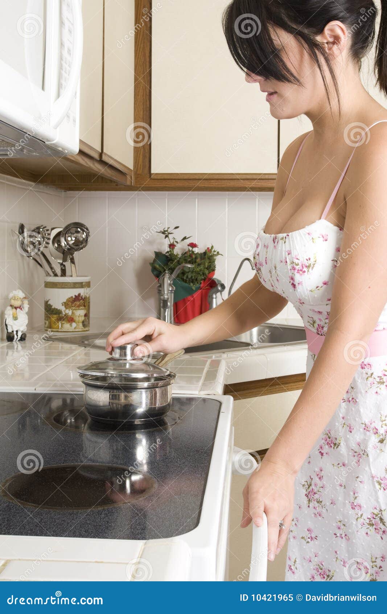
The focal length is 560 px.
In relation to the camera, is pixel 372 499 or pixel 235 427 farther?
pixel 235 427

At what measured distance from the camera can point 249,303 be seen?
1.12 meters

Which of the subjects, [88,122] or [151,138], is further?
[151,138]

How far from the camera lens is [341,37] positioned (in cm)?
86

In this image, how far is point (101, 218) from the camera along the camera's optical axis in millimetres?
2197

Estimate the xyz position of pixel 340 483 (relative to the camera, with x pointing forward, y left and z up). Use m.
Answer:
(0.95, -0.25, -0.30)

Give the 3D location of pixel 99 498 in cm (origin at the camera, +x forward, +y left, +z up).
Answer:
(62, 10, -21)

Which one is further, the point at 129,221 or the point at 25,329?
the point at 129,221

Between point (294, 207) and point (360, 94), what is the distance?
21 cm

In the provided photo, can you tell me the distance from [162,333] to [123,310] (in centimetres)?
122

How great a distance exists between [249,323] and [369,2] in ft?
1.94

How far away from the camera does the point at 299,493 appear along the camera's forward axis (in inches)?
40.7

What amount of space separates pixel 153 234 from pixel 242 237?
1.15 ft

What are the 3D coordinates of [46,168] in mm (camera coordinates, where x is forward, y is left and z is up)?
(1621, 425, 401)

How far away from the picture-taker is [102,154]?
4.96ft

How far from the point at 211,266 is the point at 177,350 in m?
1.05

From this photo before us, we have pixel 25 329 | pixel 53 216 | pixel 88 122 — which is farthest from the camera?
pixel 53 216

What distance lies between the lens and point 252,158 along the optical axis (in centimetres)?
189

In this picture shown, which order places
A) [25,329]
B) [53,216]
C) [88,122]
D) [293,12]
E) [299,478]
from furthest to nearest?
[53,216] → [25,329] → [88,122] → [299,478] → [293,12]

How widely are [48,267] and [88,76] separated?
0.76m

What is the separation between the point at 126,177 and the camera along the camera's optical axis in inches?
73.1

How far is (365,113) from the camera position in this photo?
2.92 ft

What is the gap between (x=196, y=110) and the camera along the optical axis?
188cm
